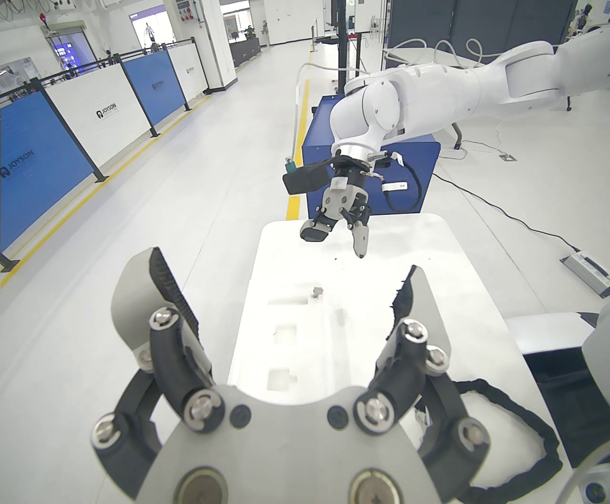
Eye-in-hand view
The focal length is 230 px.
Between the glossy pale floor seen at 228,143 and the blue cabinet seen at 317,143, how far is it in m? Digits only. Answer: 2.74
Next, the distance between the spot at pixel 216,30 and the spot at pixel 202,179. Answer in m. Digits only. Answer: 4.66
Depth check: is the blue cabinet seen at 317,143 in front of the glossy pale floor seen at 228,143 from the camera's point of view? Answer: yes
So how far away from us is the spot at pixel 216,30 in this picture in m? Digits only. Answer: 4.61
